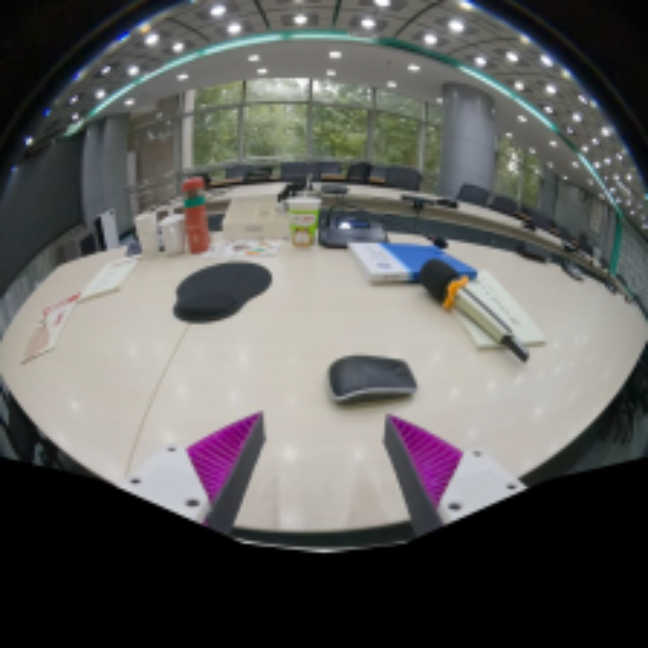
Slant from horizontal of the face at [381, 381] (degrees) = 8
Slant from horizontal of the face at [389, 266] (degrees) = 0
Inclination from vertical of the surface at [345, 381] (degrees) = 74
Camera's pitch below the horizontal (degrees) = 37
